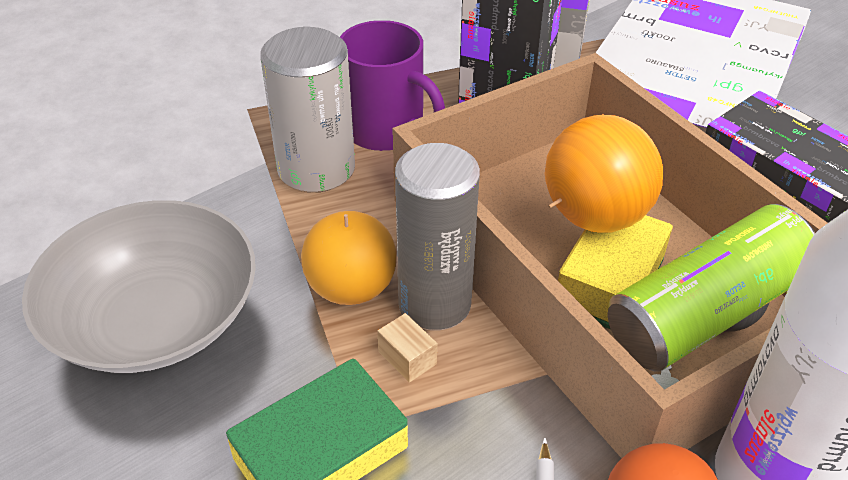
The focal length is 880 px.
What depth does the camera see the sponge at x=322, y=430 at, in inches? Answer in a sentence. The range from the camera to the sponge at x=322, y=430 is 20.9 inches.
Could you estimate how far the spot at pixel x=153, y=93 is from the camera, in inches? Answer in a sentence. The spot at pixel x=153, y=93 sits 80.4 inches from the camera.
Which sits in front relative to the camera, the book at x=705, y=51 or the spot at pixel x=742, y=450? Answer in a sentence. Measured from the camera, the closer of the book at x=705, y=51 and the spot at pixel x=742, y=450 is the spot at pixel x=742, y=450.
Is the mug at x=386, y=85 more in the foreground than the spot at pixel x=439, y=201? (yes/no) no
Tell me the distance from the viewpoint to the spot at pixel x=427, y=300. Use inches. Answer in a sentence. In camera coordinates, the spot at pixel x=427, y=300 has a depth of 23.6 inches.
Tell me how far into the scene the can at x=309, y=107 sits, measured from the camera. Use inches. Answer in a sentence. The z-distance from the camera to the can at x=309, y=107 is 26.1 inches.
